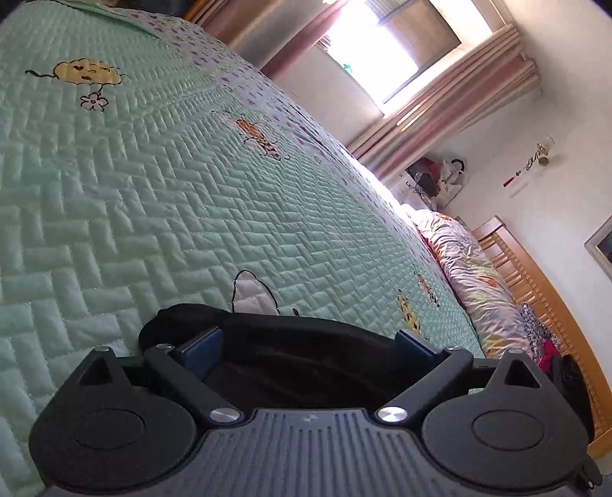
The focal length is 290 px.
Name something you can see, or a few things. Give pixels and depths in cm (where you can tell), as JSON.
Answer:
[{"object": "black garment", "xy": [291, 356]}, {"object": "crumpled floral duvet", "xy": [471, 275], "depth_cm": 117.4}, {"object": "wooden headboard", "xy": [536, 291], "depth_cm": 131.3}, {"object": "green quilted bedspread", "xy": [153, 199], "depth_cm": 18.2}]

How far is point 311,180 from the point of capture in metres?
0.522

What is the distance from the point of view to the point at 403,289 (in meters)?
0.537

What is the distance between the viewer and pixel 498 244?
65.36 inches

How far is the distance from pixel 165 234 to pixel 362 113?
7.531 ft

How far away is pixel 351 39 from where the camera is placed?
189.3 centimetres

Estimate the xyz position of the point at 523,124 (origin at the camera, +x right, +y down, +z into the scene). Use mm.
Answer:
(2002, -1320, 1894)

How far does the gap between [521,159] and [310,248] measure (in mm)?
2489

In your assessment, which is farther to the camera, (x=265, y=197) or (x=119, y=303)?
(x=265, y=197)

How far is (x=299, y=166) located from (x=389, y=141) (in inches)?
76.03

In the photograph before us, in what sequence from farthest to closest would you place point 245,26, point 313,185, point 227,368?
point 245,26
point 313,185
point 227,368

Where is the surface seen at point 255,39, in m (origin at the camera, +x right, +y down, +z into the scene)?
(-0.371, -1.536, 1.481)

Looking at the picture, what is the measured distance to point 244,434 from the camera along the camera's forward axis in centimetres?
5.5

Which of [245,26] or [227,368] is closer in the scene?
[227,368]

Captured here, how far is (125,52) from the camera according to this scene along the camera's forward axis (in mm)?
269

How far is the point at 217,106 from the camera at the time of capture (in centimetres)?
40.5

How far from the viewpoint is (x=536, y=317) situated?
0.916 m

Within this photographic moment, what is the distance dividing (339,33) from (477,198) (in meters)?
1.836
